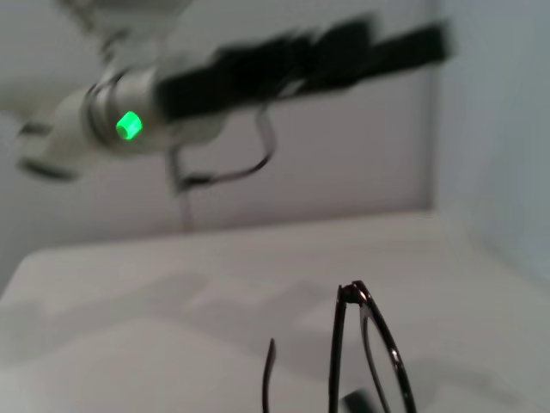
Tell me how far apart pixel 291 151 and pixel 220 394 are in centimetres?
37.5

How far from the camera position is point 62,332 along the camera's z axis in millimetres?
504

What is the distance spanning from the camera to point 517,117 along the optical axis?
1.878ft

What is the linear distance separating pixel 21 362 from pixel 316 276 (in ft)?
0.995

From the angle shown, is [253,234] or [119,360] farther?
[253,234]

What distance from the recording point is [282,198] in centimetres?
73.9

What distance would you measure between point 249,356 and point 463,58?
45.0cm

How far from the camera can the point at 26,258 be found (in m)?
0.654

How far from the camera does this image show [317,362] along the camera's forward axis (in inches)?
17.96

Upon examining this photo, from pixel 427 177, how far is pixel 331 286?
0.284 meters

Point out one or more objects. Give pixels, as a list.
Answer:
- glasses (368, 358)

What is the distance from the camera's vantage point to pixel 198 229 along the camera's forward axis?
2.397ft

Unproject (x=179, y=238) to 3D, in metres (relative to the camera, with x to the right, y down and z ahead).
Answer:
(-0.136, 0.041, 0.694)

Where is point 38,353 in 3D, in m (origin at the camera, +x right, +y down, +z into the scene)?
(-0.219, 0.131, 0.475)

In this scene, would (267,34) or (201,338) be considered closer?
(201,338)

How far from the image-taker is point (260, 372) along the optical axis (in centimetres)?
44.6

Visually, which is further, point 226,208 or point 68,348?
point 226,208

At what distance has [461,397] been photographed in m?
0.416
